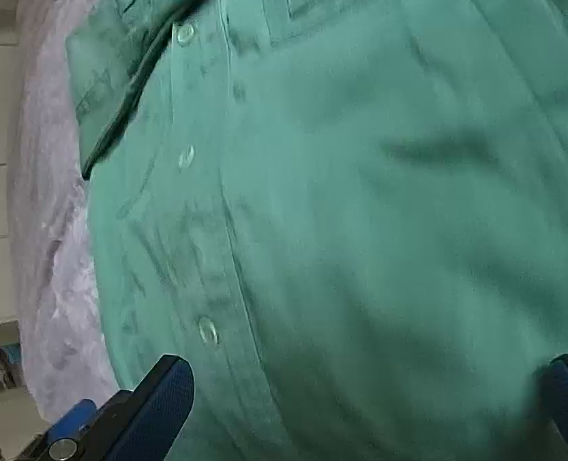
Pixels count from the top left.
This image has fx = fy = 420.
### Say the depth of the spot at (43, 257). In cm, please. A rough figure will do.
64 centimeters

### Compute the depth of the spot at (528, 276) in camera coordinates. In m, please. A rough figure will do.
0.10 meters

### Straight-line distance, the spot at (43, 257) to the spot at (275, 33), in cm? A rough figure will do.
62 centimeters

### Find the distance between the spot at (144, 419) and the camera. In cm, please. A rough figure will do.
9 centimeters

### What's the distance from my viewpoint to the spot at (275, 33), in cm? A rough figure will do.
20 centimeters

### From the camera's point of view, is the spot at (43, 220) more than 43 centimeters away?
yep

